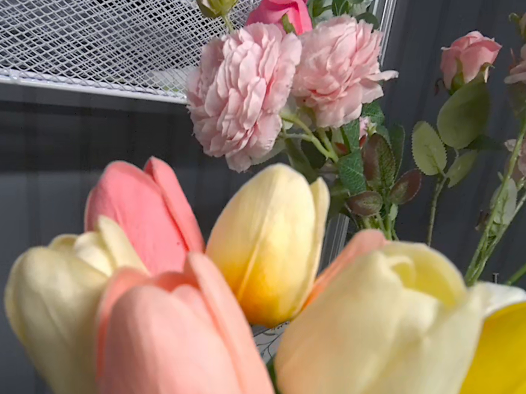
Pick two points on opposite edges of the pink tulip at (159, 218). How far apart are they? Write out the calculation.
Physical size ≈ 3.6 cm
Opposite edges: (99, 179), (203, 247)
Apparent size = sqrt((203 - 99)^2 + (247 - 179)^2) = 124 px
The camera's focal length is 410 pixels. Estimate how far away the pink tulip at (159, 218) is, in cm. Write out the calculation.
Depth = focal length * physical size / apparent size = 410 * 3.6 / 124 = 11.9 cm
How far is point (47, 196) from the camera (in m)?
0.417
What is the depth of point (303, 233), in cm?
11.3
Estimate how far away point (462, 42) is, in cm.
42.3
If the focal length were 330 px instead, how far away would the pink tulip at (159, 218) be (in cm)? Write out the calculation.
Depth = focal length * physical size / apparent size = 330 * 3.6 / 124 = 9.6 cm
